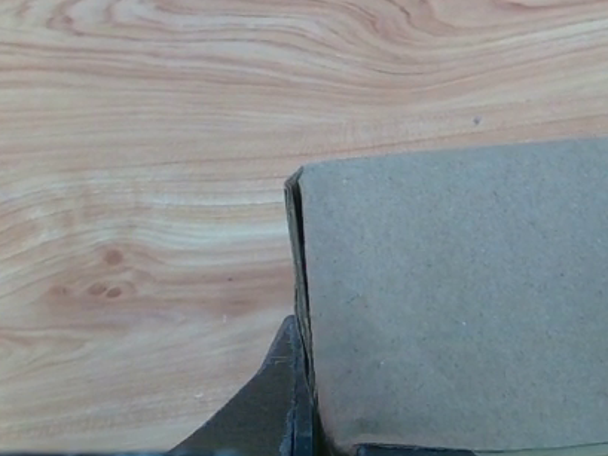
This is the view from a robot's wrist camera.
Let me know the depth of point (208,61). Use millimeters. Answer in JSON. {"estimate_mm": 223}
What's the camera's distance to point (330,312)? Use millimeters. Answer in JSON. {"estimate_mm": 92}
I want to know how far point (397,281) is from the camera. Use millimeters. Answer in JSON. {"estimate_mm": 93}
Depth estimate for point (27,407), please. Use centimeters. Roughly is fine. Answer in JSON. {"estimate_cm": 19}
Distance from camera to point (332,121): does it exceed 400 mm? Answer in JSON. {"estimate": false}
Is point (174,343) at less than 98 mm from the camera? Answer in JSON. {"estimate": false}
